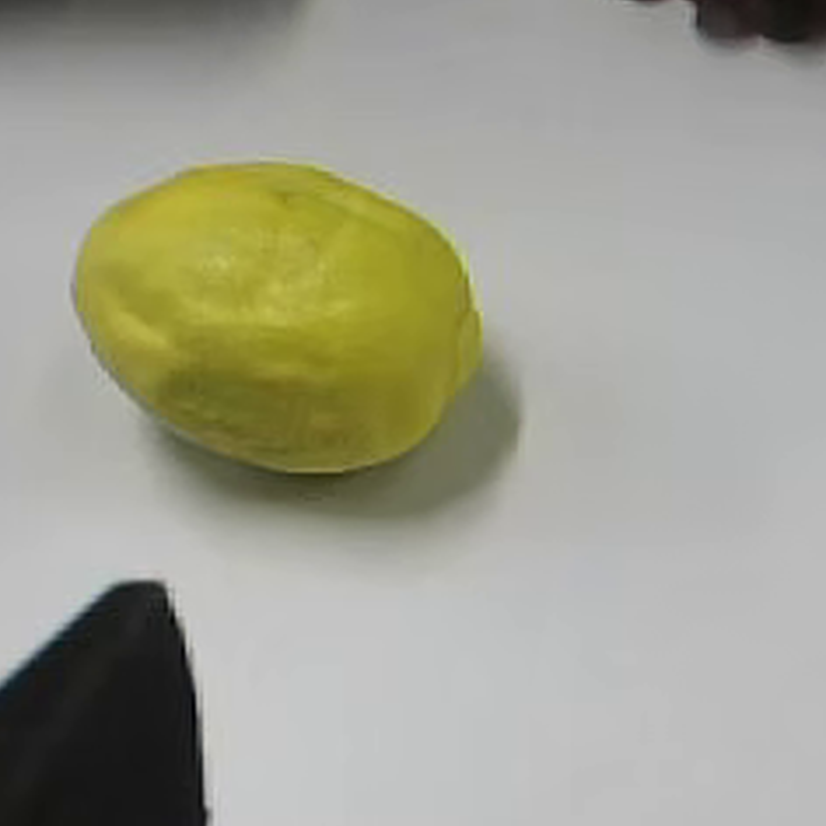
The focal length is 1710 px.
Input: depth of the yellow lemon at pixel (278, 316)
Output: Roughly 364mm.
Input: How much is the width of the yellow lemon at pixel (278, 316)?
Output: About 88mm, judging by the image.
